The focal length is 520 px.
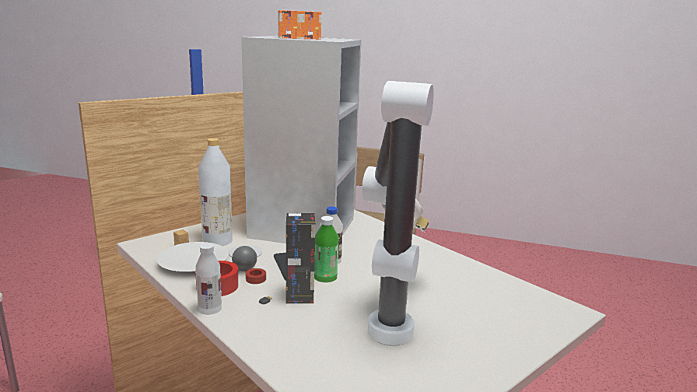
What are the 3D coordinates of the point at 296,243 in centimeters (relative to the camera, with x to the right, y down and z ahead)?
(-11.8, 10.9, 118.9)

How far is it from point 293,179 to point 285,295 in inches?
15.33

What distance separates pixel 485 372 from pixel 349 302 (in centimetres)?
36.2

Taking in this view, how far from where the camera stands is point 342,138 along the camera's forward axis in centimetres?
168.6

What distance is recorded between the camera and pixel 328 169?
1.463 m

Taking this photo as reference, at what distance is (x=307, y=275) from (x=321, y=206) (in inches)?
12.83

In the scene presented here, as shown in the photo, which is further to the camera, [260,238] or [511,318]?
[260,238]

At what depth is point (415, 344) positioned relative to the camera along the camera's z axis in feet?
3.617

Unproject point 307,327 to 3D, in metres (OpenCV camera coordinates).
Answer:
(-0.090, 0.290, 1.145)

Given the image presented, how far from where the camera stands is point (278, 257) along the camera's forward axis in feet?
4.771

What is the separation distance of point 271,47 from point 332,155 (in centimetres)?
33.4

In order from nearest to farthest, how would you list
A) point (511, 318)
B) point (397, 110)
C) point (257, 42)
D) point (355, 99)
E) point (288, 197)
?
point (397, 110)
point (511, 318)
point (257, 42)
point (288, 197)
point (355, 99)

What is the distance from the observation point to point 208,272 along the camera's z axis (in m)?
1.147

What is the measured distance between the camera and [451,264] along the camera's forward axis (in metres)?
1.478

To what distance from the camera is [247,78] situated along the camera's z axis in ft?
4.715

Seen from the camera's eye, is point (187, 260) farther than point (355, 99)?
No

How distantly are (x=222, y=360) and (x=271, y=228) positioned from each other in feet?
2.736

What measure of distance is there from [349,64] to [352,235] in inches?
20.99

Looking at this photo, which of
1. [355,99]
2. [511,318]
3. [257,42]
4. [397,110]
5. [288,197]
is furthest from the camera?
[355,99]

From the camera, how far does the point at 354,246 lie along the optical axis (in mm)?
1569

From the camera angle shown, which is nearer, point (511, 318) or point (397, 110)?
point (397, 110)

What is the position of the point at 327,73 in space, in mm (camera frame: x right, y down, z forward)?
(-57, -325, 1381)

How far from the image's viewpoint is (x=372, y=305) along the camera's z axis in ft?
4.090
